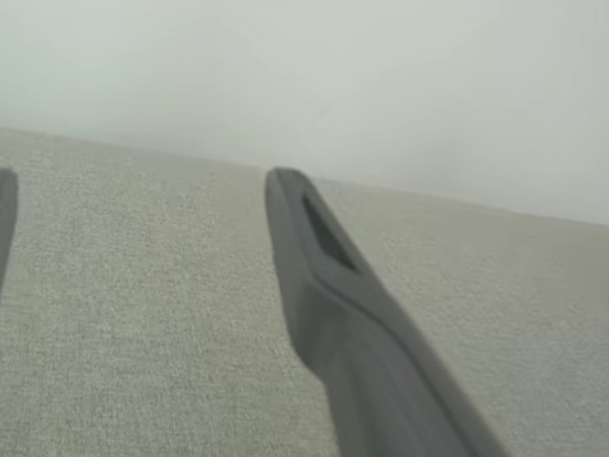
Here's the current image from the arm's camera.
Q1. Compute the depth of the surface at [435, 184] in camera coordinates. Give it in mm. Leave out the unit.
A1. 750

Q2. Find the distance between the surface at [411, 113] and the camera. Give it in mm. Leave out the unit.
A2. 678

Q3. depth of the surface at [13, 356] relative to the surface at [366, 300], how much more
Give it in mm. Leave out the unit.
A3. 161

